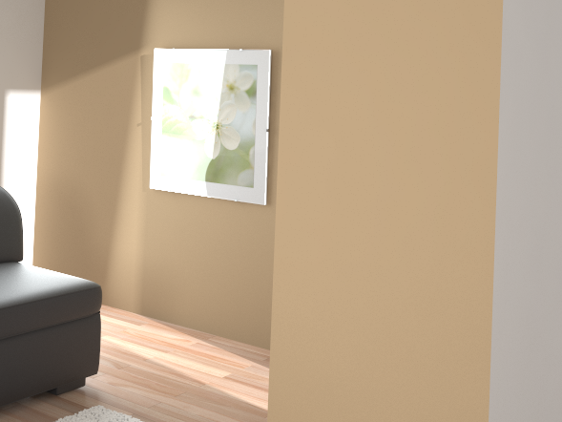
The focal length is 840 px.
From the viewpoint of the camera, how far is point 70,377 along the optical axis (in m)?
3.72

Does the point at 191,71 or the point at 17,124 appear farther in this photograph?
the point at 17,124

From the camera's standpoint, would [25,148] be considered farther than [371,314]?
Yes

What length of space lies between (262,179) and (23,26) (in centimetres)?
199

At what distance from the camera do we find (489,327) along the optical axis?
864mm

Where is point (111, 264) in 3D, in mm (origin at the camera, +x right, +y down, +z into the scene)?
(-1030, 326, 5150)

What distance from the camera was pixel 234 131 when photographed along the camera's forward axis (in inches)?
178

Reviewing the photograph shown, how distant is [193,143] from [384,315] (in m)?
3.84

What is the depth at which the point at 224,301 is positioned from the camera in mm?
4695

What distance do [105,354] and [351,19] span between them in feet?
12.0

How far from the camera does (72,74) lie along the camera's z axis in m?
5.21

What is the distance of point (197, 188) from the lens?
15.4 ft

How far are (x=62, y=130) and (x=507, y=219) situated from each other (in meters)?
4.74

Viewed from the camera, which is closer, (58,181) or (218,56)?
(218,56)

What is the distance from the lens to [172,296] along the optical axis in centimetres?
490

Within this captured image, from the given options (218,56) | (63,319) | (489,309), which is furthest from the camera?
(218,56)

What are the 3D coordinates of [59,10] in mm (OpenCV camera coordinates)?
(-1429, -1283, 5224)

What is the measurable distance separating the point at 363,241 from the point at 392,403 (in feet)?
0.55

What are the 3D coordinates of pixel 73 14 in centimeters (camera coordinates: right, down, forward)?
(-132, -123, 516)

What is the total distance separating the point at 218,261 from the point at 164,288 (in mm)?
432

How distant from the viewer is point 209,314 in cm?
476

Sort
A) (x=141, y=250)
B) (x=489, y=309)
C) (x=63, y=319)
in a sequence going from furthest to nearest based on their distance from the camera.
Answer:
1. (x=141, y=250)
2. (x=63, y=319)
3. (x=489, y=309)

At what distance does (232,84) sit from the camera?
14.7 ft
